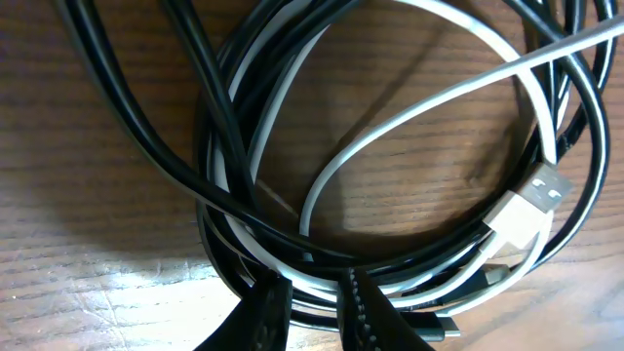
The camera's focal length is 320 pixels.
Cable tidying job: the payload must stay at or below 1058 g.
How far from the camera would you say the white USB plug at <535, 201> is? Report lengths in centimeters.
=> 9.8
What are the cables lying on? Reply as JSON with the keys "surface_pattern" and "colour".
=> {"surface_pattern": "wood grain", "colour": "brown"}
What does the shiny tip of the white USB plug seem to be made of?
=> The shiny tip seems to be made of metal.
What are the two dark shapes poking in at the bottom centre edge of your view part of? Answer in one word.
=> Gripper
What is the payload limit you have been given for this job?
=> The payload limit is 1058 g.
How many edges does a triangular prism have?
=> Nine edges
